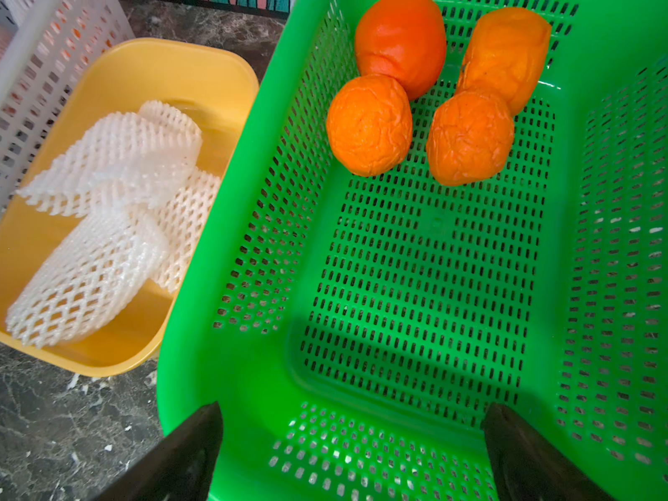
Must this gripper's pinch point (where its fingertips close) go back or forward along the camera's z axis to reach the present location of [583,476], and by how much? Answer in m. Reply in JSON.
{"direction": "back", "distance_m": 0.035}

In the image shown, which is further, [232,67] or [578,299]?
[232,67]

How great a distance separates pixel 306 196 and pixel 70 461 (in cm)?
28.1

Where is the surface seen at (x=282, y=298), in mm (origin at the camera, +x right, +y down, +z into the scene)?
(-40, 36, 225)

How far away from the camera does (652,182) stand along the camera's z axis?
0.548 feet

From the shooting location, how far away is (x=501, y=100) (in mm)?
196

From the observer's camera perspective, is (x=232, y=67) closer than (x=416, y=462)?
No

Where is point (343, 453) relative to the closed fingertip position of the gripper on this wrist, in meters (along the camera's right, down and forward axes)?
(0.000, 0.057, 0.066)

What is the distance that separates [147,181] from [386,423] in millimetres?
240

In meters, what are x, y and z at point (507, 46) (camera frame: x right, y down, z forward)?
(0.129, -0.141, 0.204)

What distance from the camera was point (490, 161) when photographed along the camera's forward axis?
0.197 m

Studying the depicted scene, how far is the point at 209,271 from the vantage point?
158mm

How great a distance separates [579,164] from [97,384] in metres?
0.452

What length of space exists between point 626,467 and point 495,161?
0.607 ft

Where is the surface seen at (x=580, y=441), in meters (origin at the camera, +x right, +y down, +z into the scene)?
(0.160, 0.115, 0.168)

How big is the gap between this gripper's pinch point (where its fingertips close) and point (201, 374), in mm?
96

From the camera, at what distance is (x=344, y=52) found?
0.244m

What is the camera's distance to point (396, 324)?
221 millimetres

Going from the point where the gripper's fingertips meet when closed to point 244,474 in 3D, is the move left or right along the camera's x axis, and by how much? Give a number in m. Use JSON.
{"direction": "left", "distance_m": 0.048}

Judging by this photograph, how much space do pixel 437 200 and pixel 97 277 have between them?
264 mm

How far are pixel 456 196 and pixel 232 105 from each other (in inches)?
8.67

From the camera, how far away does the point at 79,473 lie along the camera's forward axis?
0.236 metres

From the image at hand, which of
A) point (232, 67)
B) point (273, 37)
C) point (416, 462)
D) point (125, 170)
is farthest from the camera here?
point (273, 37)

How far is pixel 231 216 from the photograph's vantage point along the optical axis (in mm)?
165

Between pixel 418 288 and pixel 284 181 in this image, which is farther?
pixel 418 288

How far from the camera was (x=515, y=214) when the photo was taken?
229mm

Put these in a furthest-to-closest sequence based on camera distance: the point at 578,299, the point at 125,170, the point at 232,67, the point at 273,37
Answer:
the point at 273,37
the point at 232,67
the point at 125,170
the point at 578,299
